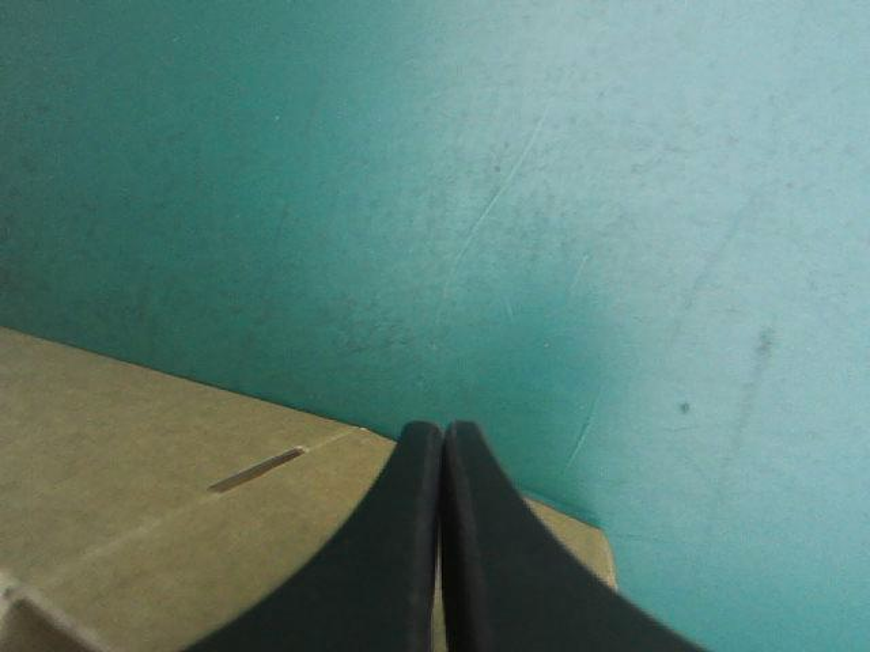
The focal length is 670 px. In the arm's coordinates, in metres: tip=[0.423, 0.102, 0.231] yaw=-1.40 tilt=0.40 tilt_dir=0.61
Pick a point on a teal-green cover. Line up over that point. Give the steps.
Teal-green cover: pixel (566, 224)
Spot straight below the gripper: (499, 374)
Gap right in the picture ≈ 0.025 m
Gap up in the picture ≈ 0.060 m
Picture right, in the arm's axes = (cos(yaw), sin(yaw)) = (cos(-1.40), sin(-1.40)) = (0.170, -0.985)
Picture up, in the arm's axes = (-sin(yaw), cos(yaw)) = (0.985, 0.170)
Move = gap right × picture right + gap up × picture up = 0.025 × (0.170, -0.985) + 0.060 × (0.985, 0.170) = (0.063, -0.014) m
New position = tip + move = (0.423, 0.102) + (0.063, -0.014) = (0.486, 0.088) m
Length of the move = √(0.063² + (-0.014)²) = 0.065 m
Already lined up (within 0.02 m)? 0.065 ≥ 0.02, so no
